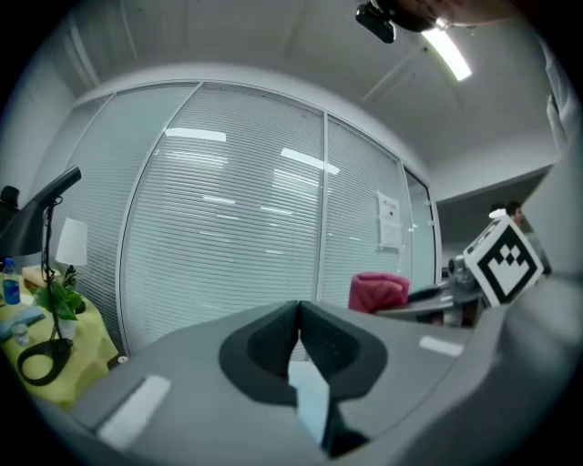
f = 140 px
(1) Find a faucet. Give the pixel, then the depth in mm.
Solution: I don't see a faucet.
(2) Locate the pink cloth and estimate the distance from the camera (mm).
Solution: 378,291, 148 millimeters
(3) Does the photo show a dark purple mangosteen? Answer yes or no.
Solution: No
